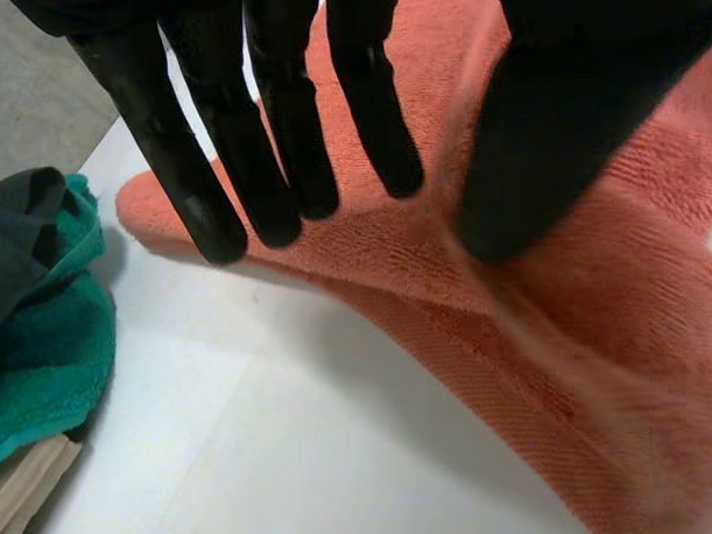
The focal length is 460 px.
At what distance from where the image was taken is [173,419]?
9.01 inches

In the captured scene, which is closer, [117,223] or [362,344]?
[362,344]

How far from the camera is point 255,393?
0.207 m

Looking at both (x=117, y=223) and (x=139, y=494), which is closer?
(x=139, y=494)

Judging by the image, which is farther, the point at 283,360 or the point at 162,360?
the point at 162,360

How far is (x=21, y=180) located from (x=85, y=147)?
12.92 inches

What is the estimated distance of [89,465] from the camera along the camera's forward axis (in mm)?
245

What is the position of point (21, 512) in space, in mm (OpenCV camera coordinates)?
(-164, 120, 221)

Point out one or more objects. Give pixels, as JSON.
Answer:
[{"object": "towel", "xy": [536, 332]}]

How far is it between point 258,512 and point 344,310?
0.286ft

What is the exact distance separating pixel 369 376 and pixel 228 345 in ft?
0.296

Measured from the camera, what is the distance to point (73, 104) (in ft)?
1.985

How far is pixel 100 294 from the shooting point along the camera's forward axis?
1.055 ft

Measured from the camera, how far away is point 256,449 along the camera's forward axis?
0.191 metres

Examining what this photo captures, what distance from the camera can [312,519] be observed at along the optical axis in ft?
0.536

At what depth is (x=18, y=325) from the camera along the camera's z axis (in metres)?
0.286

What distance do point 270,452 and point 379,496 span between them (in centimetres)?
5.3

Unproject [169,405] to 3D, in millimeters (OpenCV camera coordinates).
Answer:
(-97, 72, 237)
